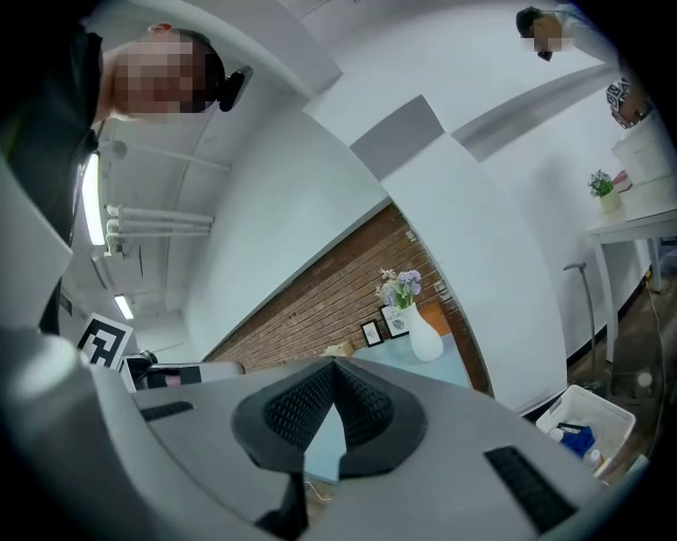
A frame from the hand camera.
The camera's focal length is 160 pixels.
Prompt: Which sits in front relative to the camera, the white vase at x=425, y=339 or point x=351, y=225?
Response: The white vase at x=425, y=339.

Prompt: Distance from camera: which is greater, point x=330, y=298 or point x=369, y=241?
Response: Point x=330, y=298.

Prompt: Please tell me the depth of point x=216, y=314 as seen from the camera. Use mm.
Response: 1933 mm.

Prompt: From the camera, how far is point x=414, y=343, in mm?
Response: 508 mm.

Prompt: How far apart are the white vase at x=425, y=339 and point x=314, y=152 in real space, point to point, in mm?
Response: 1254 mm.

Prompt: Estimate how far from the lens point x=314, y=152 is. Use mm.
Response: 944 mm.

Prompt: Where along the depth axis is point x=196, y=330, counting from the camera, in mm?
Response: 2725 mm.

